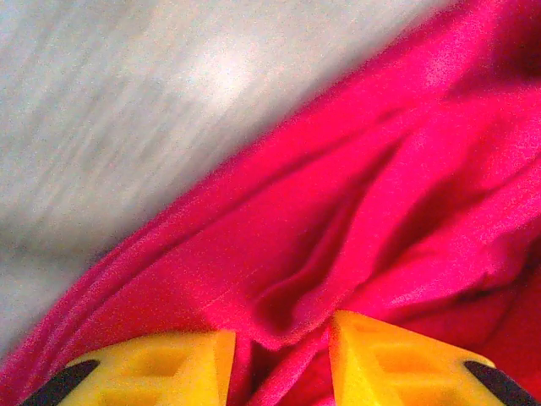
Point 481,245 lies at roughly 94 millimeters from the camera.
Point 252,257 is at a depth of 73 millimeters.
The photo places point 104,22 at a depth of 45 millimeters.
